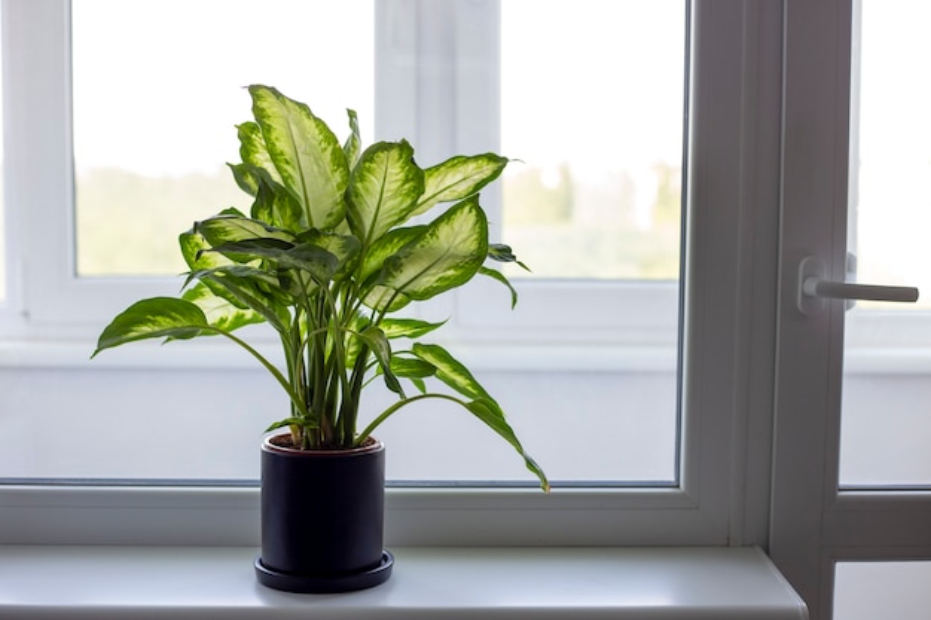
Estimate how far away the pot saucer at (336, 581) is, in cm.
111.9
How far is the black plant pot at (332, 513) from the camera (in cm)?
110.8
